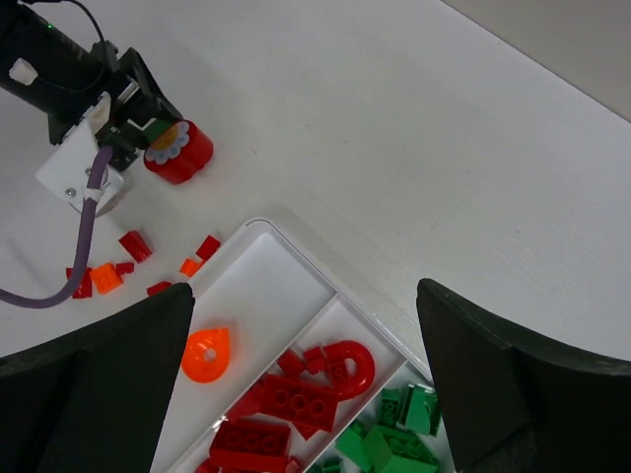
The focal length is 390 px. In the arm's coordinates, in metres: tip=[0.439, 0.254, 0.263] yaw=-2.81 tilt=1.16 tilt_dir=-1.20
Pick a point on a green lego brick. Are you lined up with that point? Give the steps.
Green lego brick: pixel (349, 443)
Spot straight below the gripper: (333, 326)
Error right in the picture ≈ 0.013 m
Error up in the picture ≈ -0.095 m
Picture right, in the arm's axes = (cos(yaw), sin(yaw)) = (cos(-2.81), sin(-2.81)) = (-0.946, -0.326)
Picture up, in the arm's axes = (-sin(yaw), cos(yaw)) = (0.326, -0.946)
Move = error right * picture right + error up * picture up = 0.013 * (-0.946, -0.326) + (-0.095) * (0.326, -0.946) = (-0.043, 0.086) m
New position = tip + move = (0.439, 0.254) + (-0.043, 0.086) = (0.396, 0.340) m
Length of the move = sqrt((-0.043)^2 + 0.086^2) = 0.096 m
Lined up (within 0.02 m)? 0.096 >= 0.02, so no
